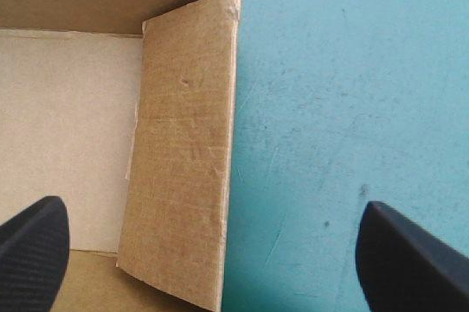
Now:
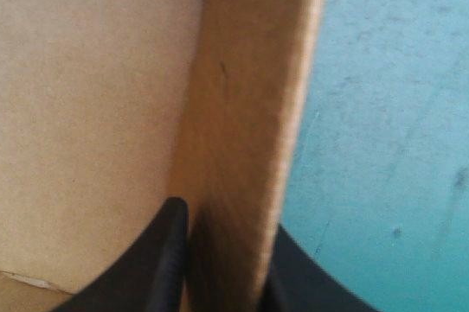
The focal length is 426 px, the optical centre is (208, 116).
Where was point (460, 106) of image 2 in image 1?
[358, 147]
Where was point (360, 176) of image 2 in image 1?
[303, 187]
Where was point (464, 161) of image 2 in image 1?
[363, 180]
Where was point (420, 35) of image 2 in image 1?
[332, 107]
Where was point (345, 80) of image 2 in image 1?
[292, 130]
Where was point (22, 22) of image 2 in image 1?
[119, 92]
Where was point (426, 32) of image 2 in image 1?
[335, 105]
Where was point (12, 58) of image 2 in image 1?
[111, 111]
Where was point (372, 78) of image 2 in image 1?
[307, 129]
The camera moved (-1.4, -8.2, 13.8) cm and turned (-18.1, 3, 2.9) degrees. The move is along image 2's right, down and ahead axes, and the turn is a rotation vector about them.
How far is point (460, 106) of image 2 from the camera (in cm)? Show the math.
Same point in image 1: (358, 147)
Lens distortion: small
With the camera's turn undone = (358, 147) rotated by (18.1, -3, -2.9) degrees = (335, 4)
Disparity in x = 335 − 460 = -125 px
Pixels from centre = 335 − 208 = 127 px
Depth = (focal length × move right − pixels from centre × move ahead) / disparity = (426 × (-1.4) − 127 × 13.8) / (-125) = (-596.4 − 1752.6) / (-125) = -2349 / (-125) = 18.8 cm
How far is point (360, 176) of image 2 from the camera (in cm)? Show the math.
Same point in image 1: (303, 187)
Lens distortion: small
With the camera's turn undone = (303, 187) rotated by (18.1, -3, -2.9) degrees = (280, 47)
Disparity in y = 47 − 176 = -129 px
Pixels from centre = 47 − 116 = -69 px
Depth = (focal length × move down − pixels from centre × move ahead) / disparity = (426 × (-8.2) − (-69) × 13.8) / (-129) = (-3493.2 − (-952.2)) / (-129) = -2541 / (-129) = 19.7 cm
